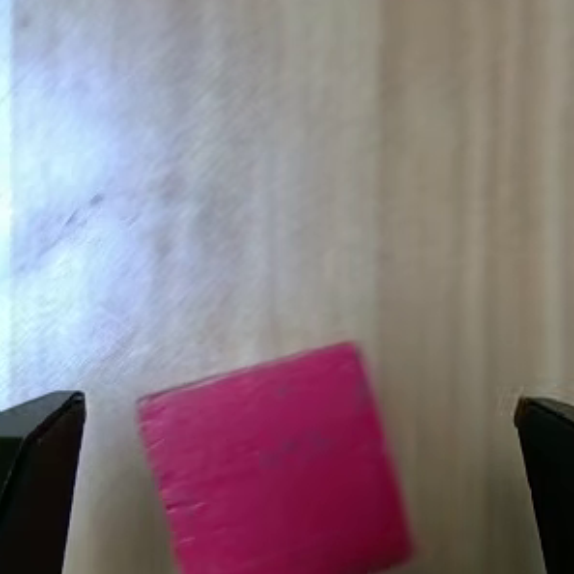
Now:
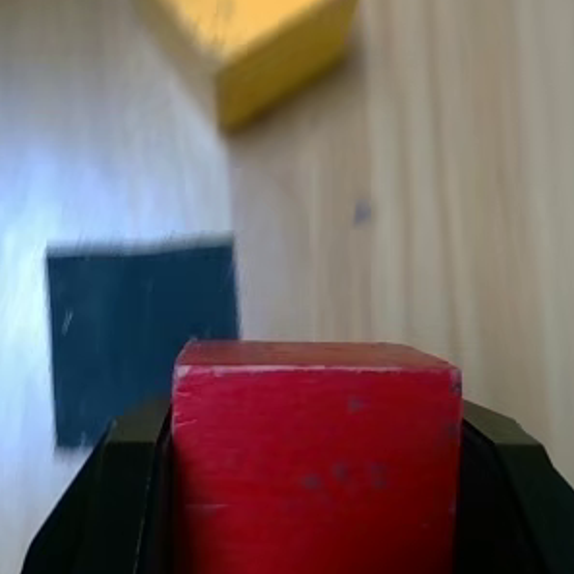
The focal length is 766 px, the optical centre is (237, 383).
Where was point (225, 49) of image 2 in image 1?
out of view
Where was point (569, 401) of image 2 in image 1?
out of view
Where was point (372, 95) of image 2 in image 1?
out of view
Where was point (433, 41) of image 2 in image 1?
out of view
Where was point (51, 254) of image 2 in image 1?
out of view
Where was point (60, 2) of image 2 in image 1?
out of view
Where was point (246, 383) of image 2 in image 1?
moved
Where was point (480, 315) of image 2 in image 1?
out of view
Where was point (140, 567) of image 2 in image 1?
on the gripper
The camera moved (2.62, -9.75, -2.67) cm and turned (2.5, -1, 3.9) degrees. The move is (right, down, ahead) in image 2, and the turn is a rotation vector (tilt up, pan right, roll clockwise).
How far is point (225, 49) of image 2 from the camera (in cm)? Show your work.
In image 1: out of view, so can't triangulate
Estimated depth ≈ 17.1 cm
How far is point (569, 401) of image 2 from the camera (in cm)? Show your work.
In image 1: out of view, so can't triangulate
Estimated depth ≈ 20.3 cm
